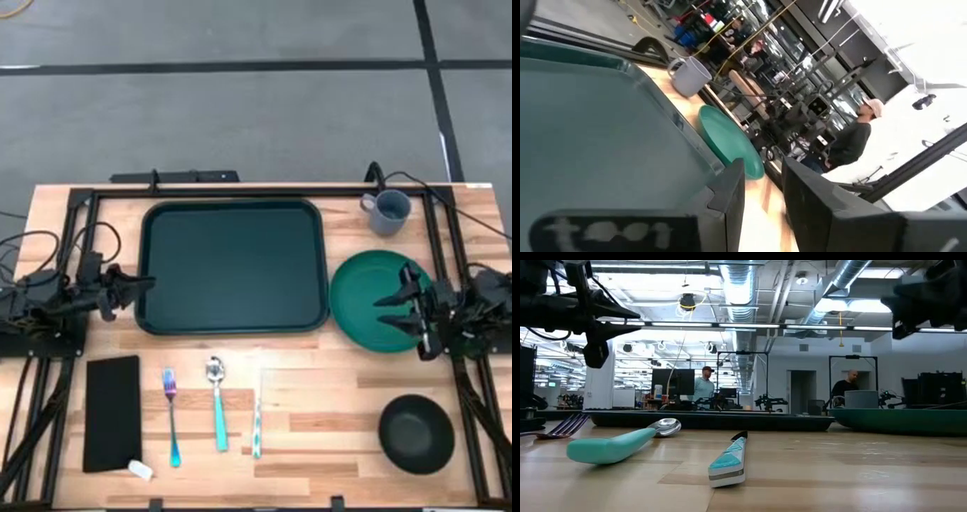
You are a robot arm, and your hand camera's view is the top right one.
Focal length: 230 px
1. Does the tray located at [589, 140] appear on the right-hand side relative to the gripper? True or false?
false
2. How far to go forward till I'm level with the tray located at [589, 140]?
approx. 17 centimeters
